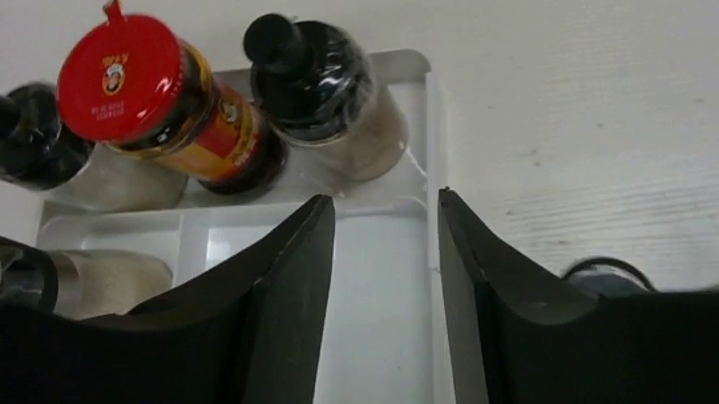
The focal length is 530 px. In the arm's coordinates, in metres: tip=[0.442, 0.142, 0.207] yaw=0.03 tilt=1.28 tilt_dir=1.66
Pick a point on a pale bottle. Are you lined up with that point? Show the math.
Pale bottle: at (327, 96)
Spot straight below the gripper: (463, 284)
Error right in the image: about -0.046 m
Error up in the image: about 0.074 m
Image right, in the arm's axes = (cos(yaw), sin(yaw)) = (cos(0.03), sin(0.03)) = (1.000, 0.030)
Image up, in the arm's axes = (-sin(yaw), cos(yaw)) = (-0.030, 1.000)
Move = error right * image right + error up * image up = -0.046 * (1.000, 0.030) + 0.074 * (-0.030, 1.000) = (-0.048, 0.073) m
Goal = tip + move = (0.442, 0.142) + (-0.048, 0.073) = (0.394, 0.215) m
Distance to move = sqrt((-0.048)^2 + 0.073^2) = 0.087 m
Lined up (within 0.02 m)? 0.087 >= 0.02, so no
